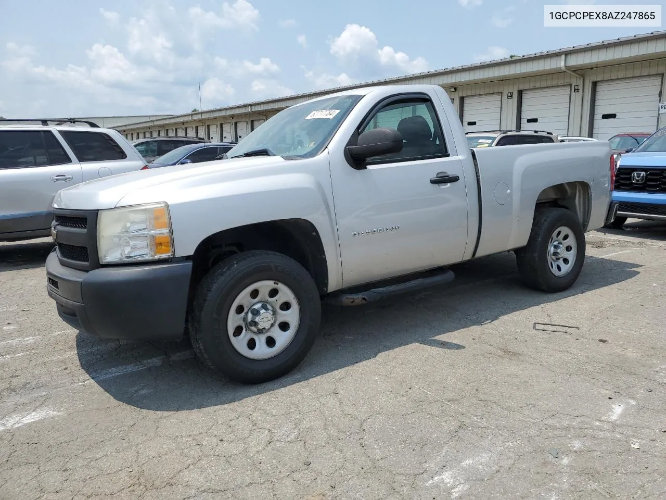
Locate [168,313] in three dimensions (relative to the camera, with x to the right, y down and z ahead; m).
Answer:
(-0.98, 0.38, 3.28)

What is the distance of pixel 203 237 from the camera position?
132 inches

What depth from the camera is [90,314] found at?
3.26 m

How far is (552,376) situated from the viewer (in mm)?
3664

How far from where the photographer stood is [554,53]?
17.0 metres

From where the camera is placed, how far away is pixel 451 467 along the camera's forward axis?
2.68 metres

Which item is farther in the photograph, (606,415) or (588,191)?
(588,191)

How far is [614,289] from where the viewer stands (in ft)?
18.7

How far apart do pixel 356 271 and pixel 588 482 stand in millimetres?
2028

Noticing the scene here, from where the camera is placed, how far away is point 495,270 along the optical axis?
653cm

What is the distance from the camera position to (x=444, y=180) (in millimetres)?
4395

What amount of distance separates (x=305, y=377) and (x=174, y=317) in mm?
979

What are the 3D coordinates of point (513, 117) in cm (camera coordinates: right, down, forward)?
(642, -470, 1958)

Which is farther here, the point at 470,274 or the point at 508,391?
the point at 470,274

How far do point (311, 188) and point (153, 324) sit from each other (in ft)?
4.41

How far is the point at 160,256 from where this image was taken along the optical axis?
3260 mm

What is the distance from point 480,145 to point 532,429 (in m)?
7.43

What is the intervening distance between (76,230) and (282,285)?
1337 millimetres

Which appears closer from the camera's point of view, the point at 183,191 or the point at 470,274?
the point at 183,191

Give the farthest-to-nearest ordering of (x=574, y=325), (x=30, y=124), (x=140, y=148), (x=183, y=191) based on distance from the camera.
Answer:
(x=140, y=148), (x=30, y=124), (x=574, y=325), (x=183, y=191)

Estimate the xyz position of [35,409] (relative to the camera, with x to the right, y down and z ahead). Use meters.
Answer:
(-1.81, 0.97, 3.34)

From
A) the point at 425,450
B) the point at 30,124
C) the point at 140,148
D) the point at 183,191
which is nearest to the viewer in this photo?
the point at 425,450

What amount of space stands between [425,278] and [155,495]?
2720mm
